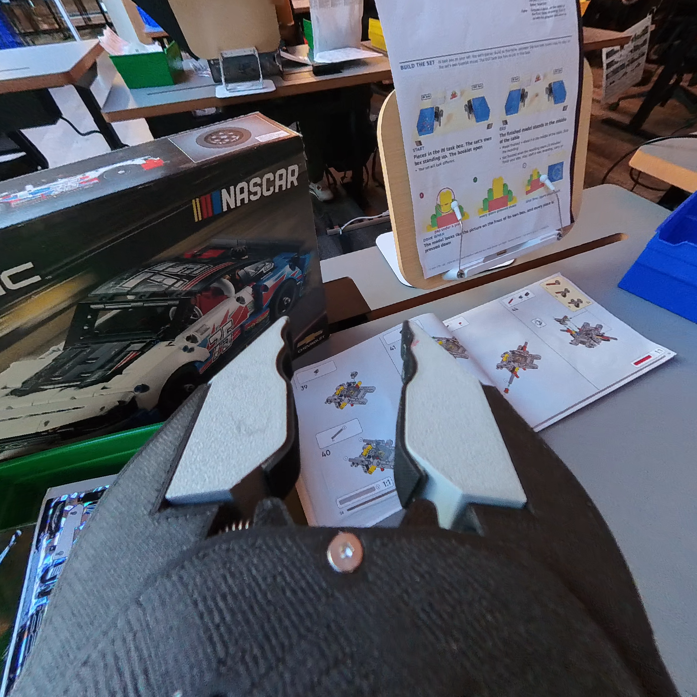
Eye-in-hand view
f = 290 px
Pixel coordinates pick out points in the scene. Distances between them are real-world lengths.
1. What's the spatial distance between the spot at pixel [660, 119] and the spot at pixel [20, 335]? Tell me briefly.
Best guess: 4.197 meters.
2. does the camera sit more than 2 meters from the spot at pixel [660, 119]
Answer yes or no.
Yes.
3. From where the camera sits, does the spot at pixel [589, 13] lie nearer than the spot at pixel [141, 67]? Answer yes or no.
No.
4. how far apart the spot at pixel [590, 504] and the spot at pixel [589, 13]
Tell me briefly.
The distance is about 5.737 meters.
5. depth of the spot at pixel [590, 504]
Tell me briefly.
Maybe 0.061 meters.
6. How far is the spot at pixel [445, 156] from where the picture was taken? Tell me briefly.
Approximately 0.360 meters.
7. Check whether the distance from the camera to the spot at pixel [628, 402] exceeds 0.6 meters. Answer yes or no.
No.
